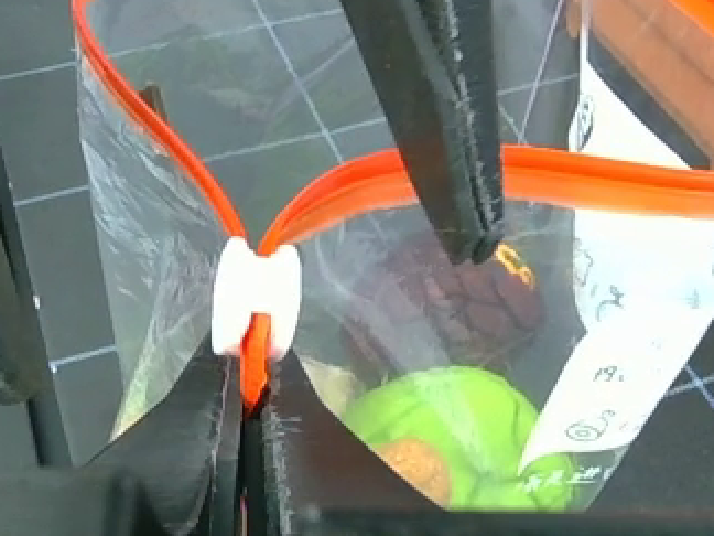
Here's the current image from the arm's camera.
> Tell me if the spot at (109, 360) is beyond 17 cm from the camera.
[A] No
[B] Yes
B
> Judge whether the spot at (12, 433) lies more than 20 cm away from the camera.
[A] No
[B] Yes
B
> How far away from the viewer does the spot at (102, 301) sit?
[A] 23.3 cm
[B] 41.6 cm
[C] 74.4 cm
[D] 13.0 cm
B
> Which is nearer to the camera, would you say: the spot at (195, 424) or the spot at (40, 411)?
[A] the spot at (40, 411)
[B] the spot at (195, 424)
B
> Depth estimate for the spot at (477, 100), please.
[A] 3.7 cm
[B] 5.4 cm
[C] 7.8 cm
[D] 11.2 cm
D
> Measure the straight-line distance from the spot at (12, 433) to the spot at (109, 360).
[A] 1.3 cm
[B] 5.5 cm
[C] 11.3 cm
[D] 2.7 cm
B
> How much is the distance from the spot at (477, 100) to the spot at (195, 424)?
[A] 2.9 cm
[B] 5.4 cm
B
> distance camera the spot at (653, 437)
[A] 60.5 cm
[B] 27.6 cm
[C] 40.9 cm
C
